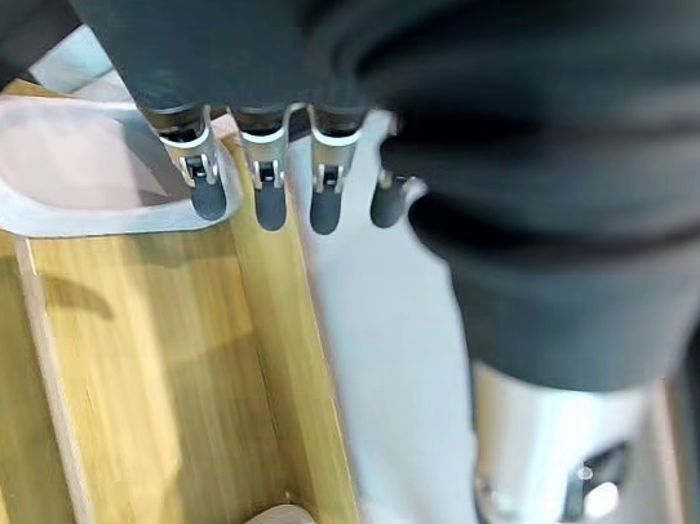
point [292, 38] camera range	0.067 m
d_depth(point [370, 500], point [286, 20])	0.369 m
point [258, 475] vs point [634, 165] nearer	point [634, 165]
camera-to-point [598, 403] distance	0.063 m
